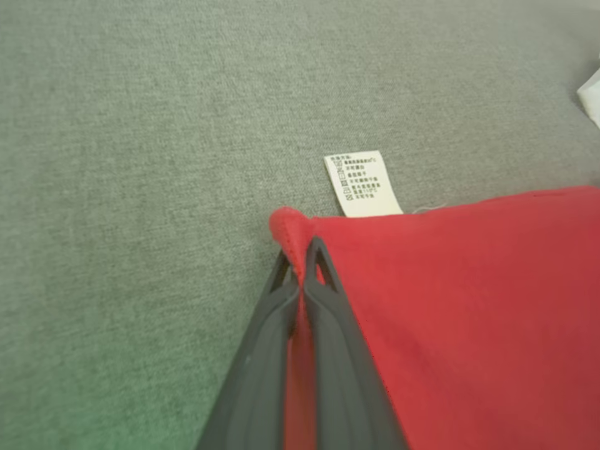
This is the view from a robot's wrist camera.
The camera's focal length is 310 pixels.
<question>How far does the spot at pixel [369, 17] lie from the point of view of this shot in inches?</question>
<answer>approx. 7.6 inches</answer>
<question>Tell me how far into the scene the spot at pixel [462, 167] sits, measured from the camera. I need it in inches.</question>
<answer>approx. 6.1 inches</answer>
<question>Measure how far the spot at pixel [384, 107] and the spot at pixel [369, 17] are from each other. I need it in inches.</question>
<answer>approx. 3.1 inches</answer>
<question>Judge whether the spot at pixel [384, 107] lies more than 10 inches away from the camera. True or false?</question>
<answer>false</answer>
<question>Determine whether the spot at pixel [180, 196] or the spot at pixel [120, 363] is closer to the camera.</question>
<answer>the spot at pixel [120, 363]</answer>
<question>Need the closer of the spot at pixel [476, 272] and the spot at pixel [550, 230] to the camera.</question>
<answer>the spot at pixel [476, 272]</answer>
